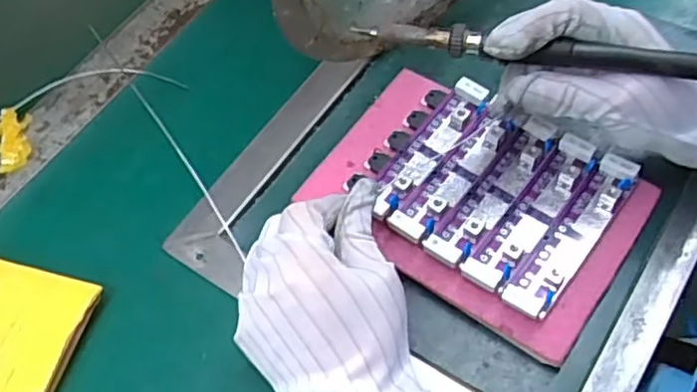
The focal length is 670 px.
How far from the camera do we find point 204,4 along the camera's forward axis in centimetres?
57.2

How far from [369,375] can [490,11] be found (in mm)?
343

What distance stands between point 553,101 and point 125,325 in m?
0.298

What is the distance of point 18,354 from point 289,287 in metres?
0.197

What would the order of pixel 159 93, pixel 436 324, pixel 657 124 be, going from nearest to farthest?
pixel 657 124, pixel 436 324, pixel 159 93

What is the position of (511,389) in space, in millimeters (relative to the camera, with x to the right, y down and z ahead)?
(94, 112, 390)

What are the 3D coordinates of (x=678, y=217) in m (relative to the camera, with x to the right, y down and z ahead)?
(0.209, 0.014, 0.426)

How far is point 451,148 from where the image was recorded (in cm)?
45.2

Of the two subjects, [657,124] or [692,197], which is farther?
[692,197]

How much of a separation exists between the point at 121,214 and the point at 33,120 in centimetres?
11.2

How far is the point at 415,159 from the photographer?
45.0 cm

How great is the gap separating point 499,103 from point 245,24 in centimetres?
26.8

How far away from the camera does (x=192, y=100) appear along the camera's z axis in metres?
0.523

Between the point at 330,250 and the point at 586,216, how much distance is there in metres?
0.177

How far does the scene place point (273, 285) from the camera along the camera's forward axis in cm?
32.6

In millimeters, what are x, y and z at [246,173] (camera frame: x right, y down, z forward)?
(-73, -16, 481)

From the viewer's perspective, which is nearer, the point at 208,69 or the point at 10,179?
the point at 10,179

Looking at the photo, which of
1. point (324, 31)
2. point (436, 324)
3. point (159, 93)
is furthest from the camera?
point (159, 93)

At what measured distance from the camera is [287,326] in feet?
1.072

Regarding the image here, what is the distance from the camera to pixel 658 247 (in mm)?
420

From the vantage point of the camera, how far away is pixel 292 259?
0.328 m

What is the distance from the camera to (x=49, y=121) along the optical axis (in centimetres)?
51.6
